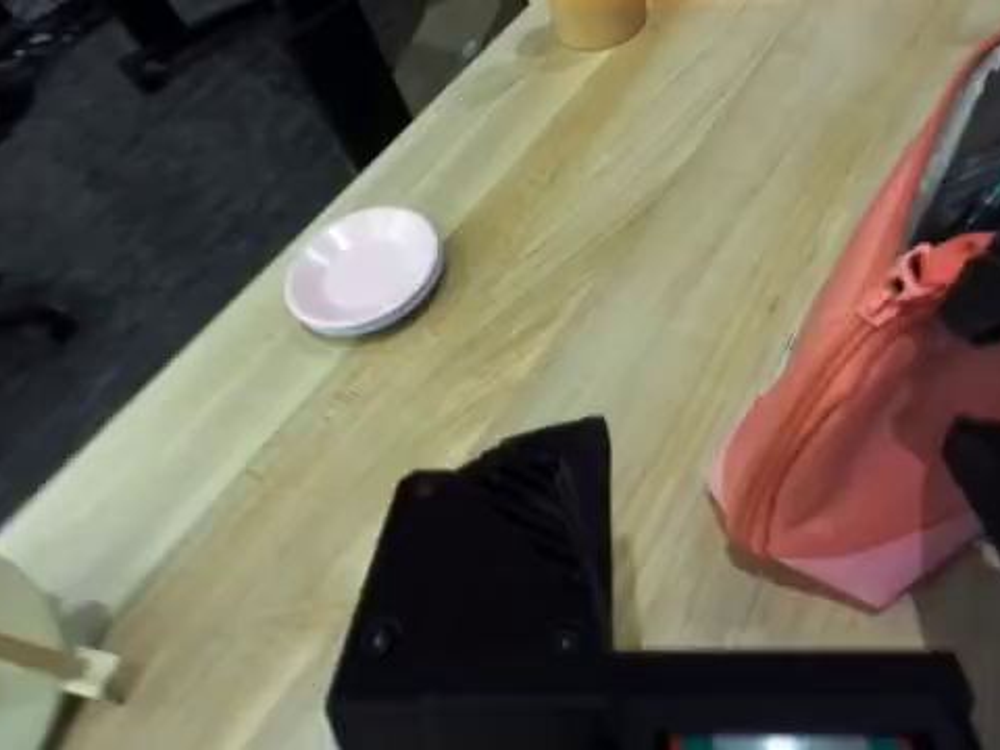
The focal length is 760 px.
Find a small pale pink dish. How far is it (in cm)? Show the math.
Pixel: (365, 273)
Endpoints: (290, 310), (437, 236)
Size in pixels = √((437 − 290)² + (310 − 236)²) = 165 px
Physical size ≈ 7.9 cm
Distance = focal length × physical size / size in pixels = 760 × 7.9 / 165 = 36.4 cm
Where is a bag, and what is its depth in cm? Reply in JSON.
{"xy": [832, 488], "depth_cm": 22.7}
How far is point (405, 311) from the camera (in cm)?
36.1
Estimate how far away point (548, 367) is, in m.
0.338
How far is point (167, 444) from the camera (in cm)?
35.5
